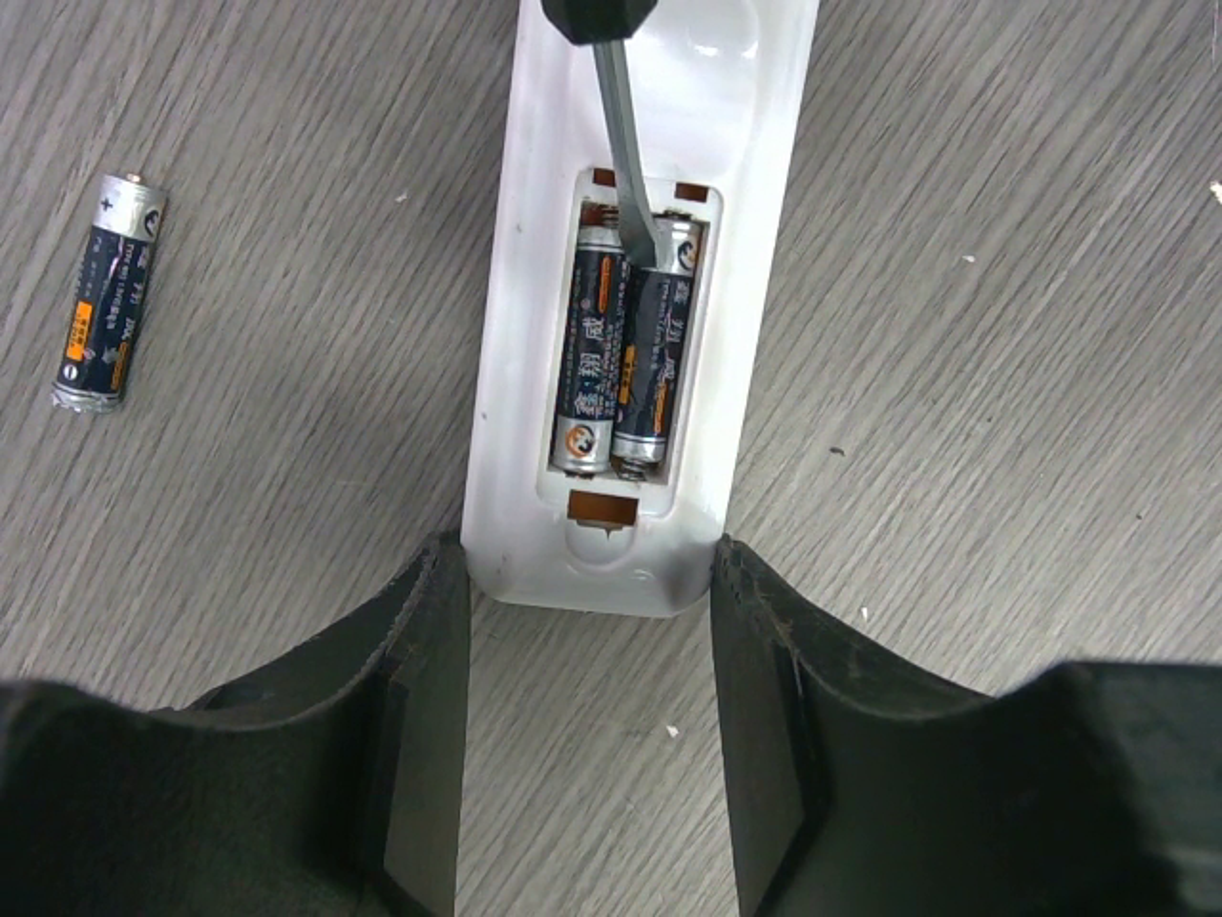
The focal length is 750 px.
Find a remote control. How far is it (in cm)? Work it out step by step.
Pixel: (526, 383)
Opposite edges: (489, 282), (761, 313)
Apparent size = sqrt((761 - 489)**2 + (313 - 282)**2) = 274 px
True size ~ 4.7 cm
Depth = focal length * true size / apparent size = 750 * 4.7 / 274 = 12.9 cm
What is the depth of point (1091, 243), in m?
0.150
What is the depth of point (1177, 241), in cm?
15.1
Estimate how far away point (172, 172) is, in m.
0.134
